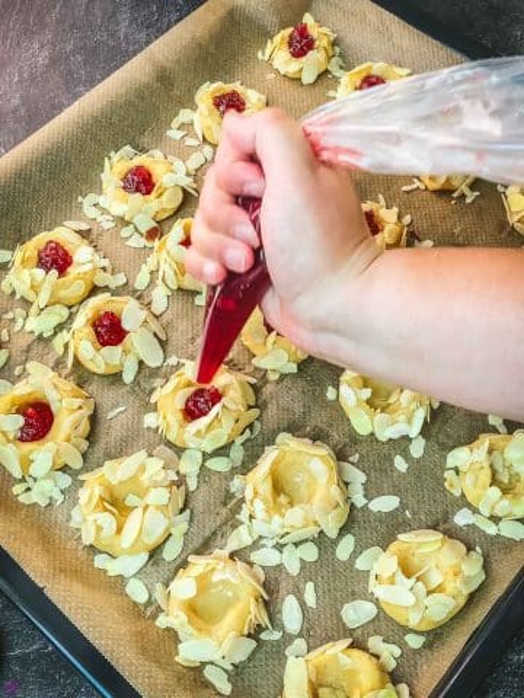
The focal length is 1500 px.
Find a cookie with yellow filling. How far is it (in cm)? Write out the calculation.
Position in the image: (425, 579)
Edges: (373, 594), (482, 560)
Apparent span = √((482 − 373)² + (594 − 560)²) = 114 px
Physical span ≈ 5.2 cm
Depth = focal length × physical span ÷ apparent span = 1500 × 5.2 ÷ 114 = 68.4 cm
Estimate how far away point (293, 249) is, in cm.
61.3
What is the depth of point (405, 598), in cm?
67.3
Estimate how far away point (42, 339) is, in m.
0.763
